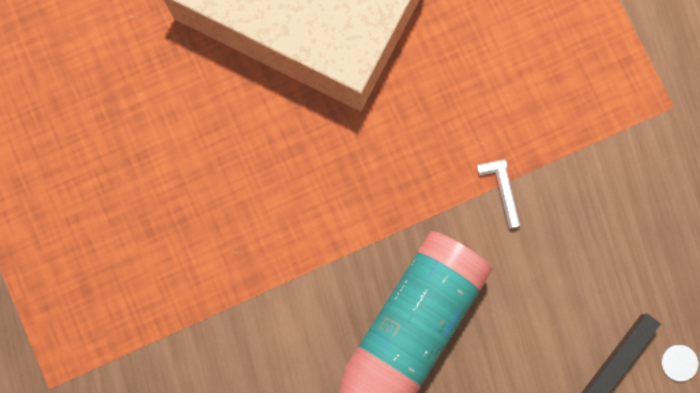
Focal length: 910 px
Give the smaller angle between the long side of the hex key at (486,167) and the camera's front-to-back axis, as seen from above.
9 deg
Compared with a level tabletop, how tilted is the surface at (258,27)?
0 deg
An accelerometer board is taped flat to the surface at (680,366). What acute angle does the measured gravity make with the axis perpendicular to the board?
0 deg
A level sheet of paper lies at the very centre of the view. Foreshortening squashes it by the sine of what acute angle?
80 deg
